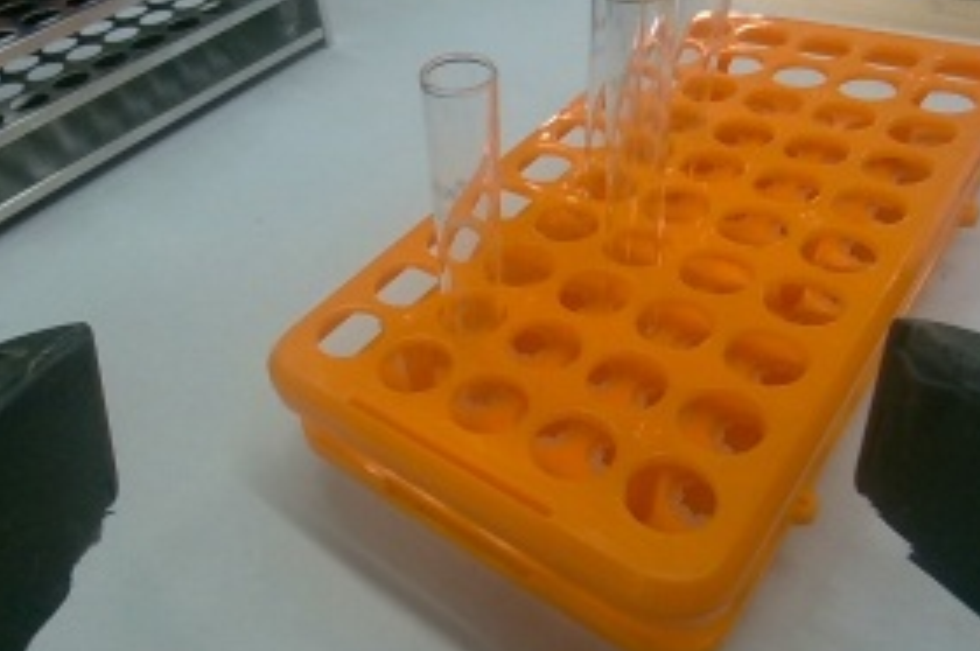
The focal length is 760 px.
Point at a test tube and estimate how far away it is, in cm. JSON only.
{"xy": [460, 75], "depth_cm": 14.9}
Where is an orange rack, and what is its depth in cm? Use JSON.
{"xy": [596, 439], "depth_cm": 16.8}
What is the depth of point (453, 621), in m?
0.189
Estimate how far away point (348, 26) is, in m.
0.481
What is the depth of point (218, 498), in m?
0.226
